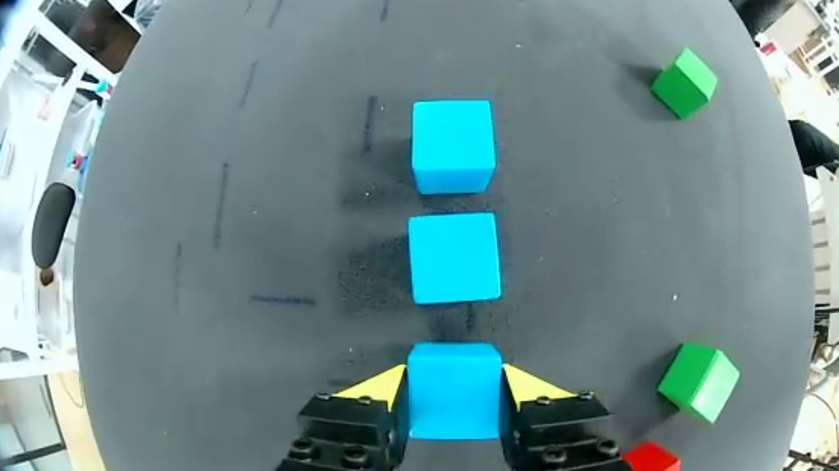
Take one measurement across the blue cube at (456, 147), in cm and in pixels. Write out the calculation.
Actual span ≈ 3.0 cm
Endpoints: (412, 147), (494, 147)
Apparent span = 494 - 412 = 82 px
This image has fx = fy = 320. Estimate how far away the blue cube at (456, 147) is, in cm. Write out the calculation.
Depth = focal length * actual span / apparent span = 320 * 3.0 / 82 = 11.7 cm
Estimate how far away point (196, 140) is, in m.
0.141
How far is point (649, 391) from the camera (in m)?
0.131
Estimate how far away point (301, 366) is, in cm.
12.8
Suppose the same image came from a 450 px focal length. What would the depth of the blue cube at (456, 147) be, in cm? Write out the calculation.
Depth = focal length * actual span / apparent span = 450 * 3.0 / 82 = 16.5 cm
